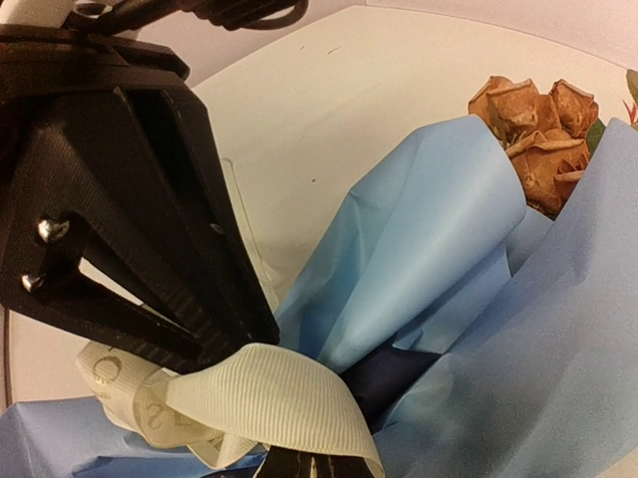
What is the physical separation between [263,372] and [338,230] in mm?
72

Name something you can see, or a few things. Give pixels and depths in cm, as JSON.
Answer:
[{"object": "paper", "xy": [439, 250], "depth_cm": 8.4}]

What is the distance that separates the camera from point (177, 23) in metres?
0.425

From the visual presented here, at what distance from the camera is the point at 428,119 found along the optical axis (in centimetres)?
26.7

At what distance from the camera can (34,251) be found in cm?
6.1

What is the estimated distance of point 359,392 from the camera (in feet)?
0.301

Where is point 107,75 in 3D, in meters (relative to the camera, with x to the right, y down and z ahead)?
(-0.047, -0.038, 0.063)

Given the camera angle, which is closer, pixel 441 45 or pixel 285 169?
pixel 285 169

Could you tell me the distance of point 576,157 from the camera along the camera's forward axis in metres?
0.124

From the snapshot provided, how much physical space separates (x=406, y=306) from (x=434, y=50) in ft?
1.240

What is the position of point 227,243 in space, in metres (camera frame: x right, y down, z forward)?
(-0.022, 0.001, 0.089)

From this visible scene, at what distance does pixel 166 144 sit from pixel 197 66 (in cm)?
49.7

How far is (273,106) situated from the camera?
353mm

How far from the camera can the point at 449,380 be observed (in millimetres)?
85

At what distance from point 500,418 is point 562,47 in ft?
1.466

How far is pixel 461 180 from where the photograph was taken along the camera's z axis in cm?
8.2

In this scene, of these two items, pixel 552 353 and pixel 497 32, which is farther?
pixel 497 32

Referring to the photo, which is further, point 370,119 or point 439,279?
point 370,119
